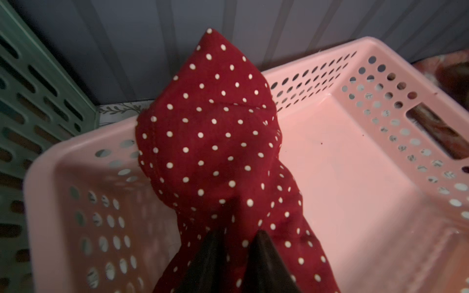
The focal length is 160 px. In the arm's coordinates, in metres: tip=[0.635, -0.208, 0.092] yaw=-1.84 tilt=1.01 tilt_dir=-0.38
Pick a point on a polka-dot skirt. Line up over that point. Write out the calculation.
Polka-dot skirt: pixel (215, 142)
Where the gripper would land: (221, 243)
Offset right in the image ~ -0.015 m
Offset up in the image ~ 0.044 m
Image right, in the arm's axes = (cos(yaw), sin(yaw)) = (cos(-1.84), sin(-1.84)) = (-0.266, -0.964)
Image up, in the arm's axes = (-sin(yaw), cos(yaw)) = (0.964, -0.266)
Move = offset right * image right + offset up * image up = -0.015 * (-0.266, -0.964) + 0.044 * (0.964, -0.266) = (0.046, 0.003) m
Target = tip + move = (0.635, -0.208) + (0.046, 0.003) = (0.681, -0.205) m
Length of the move = sqrt(0.046**2 + 0.003**2) = 0.046 m
Lined up before moving (within 0.02 m)? 0.046 >= 0.02, so no
